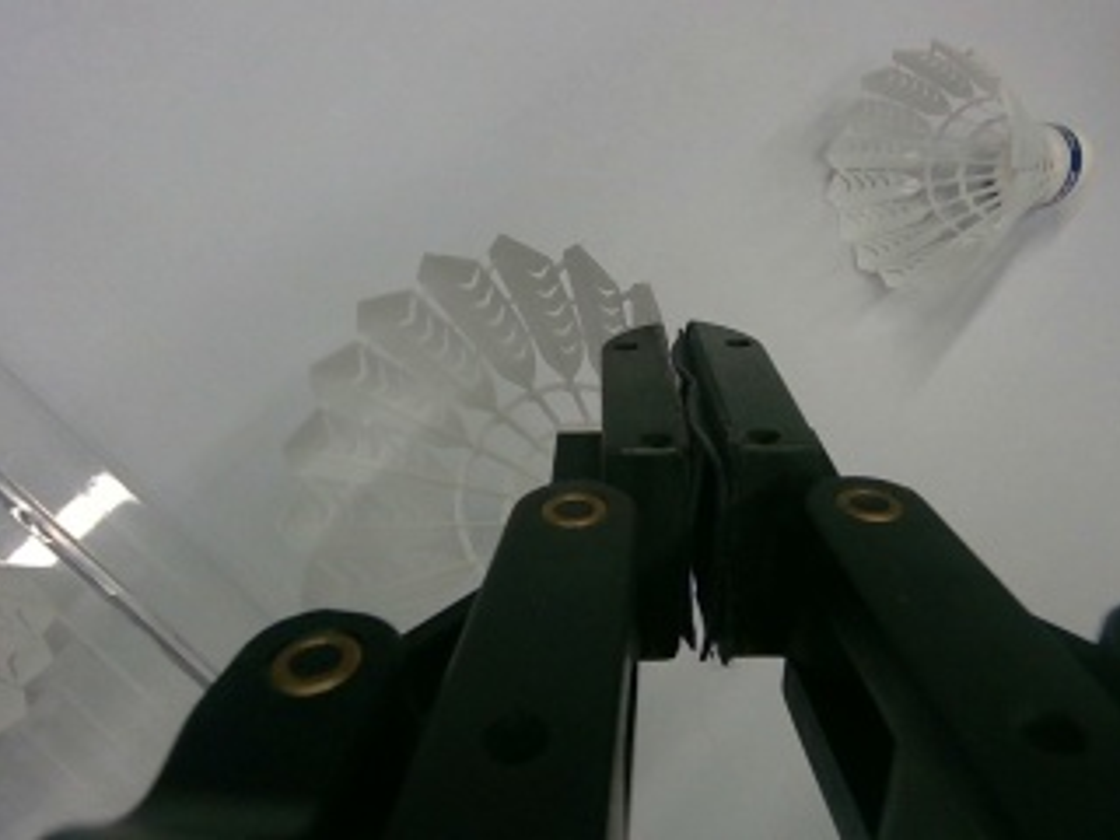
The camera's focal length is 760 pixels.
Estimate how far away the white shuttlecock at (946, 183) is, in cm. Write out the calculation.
Real span ≈ 6.1 cm
Opposite edges: (856, 115), (1006, 229)
Span in pixels = √((1006 − 856)² + (229 − 115)²) = 188 px
Depth = focal length × real span ÷ span in pixels = 760 × 6.1 ÷ 188 = 24.7 cm
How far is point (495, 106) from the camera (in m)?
0.229
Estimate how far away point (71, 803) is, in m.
0.168
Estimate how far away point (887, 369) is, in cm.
23.0
